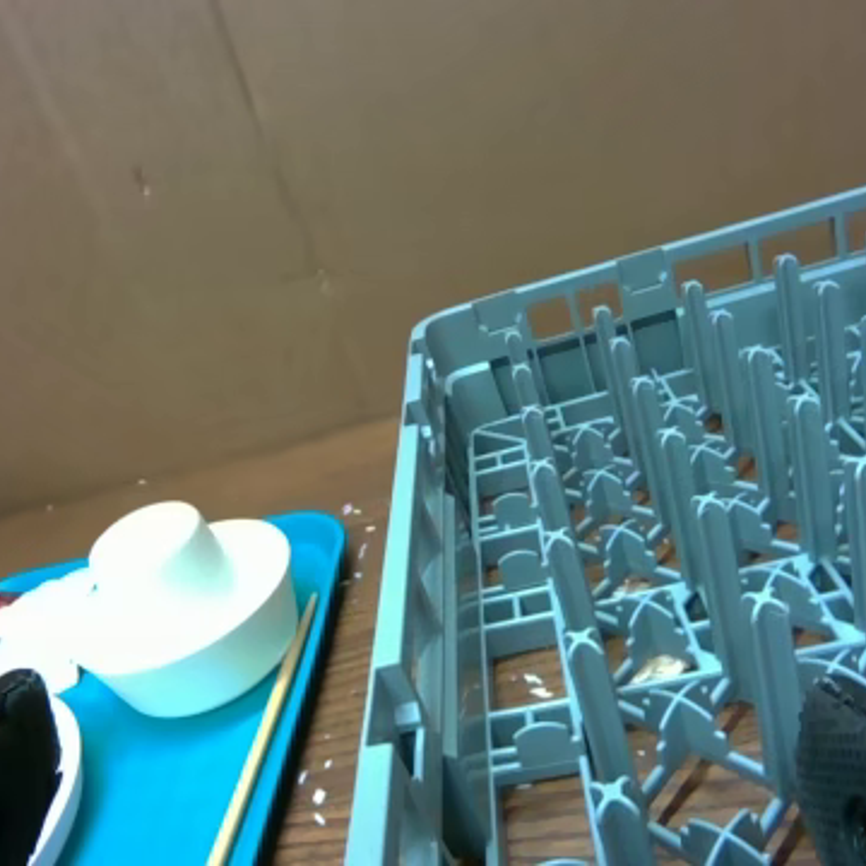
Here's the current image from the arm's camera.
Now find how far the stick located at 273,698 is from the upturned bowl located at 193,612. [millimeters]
The distance from the upturned bowl located at 193,612 to the stick located at 273,698 is 56 mm.
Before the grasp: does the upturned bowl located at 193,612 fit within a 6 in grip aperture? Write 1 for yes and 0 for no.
1
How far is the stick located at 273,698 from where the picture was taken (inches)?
The stick located at 273,698 lies at roughly 14.6 in from the camera.
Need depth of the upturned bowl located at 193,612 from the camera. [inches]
The upturned bowl located at 193,612 appears at a camera distance of 14.6 in.
